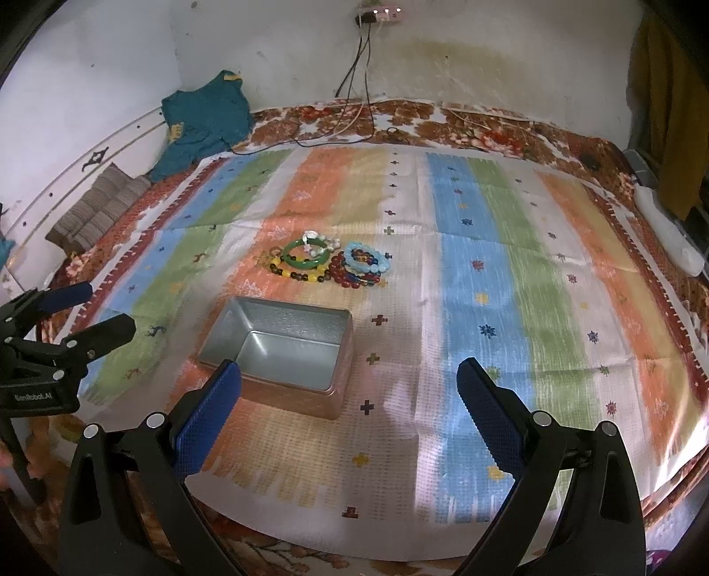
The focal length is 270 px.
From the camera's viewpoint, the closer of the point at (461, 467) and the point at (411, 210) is the point at (461, 467).
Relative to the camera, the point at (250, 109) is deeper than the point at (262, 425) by 739 millimetres.
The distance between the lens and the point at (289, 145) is 749 millimetres.
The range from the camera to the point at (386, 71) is 786 millimetres.
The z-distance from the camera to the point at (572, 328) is 299 millimetres.
